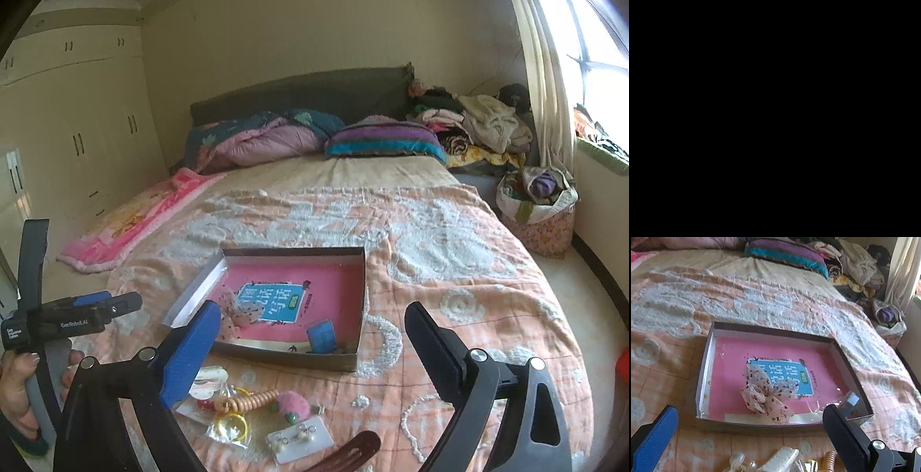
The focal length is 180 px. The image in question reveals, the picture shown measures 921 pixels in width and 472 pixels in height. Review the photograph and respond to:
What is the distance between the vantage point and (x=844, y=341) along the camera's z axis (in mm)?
533

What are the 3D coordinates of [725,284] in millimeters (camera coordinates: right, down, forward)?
(-173, -253, 587)

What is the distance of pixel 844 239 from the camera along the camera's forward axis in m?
1.84

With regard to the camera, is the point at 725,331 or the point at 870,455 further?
the point at 725,331

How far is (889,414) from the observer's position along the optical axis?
1.149 ft

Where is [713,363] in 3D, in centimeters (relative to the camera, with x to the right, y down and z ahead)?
(-11.6, 1.7, 32.0)

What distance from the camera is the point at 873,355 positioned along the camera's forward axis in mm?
524

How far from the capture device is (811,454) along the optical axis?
244 millimetres

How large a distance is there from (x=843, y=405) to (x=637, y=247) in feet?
4.54

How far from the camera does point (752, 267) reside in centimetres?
89.0

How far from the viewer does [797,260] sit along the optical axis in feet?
3.59

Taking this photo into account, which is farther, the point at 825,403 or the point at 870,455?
the point at 825,403

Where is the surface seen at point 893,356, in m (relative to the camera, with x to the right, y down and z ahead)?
(0.450, 0.005, 0.575)

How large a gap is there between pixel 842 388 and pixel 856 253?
176.9 cm

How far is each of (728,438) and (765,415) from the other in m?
0.07

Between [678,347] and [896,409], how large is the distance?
540mm

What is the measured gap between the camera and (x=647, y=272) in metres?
0.55

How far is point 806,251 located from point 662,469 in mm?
1346

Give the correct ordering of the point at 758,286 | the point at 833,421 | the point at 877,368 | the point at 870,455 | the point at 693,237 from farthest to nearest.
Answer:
1. the point at 693,237
2. the point at 758,286
3. the point at 877,368
4. the point at 833,421
5. the point at 870,455

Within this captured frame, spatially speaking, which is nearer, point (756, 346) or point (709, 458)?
point (709, 458)

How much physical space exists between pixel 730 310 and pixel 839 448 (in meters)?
0.46

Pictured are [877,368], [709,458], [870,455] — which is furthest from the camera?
[877,368]

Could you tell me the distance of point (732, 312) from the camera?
1.543 feet
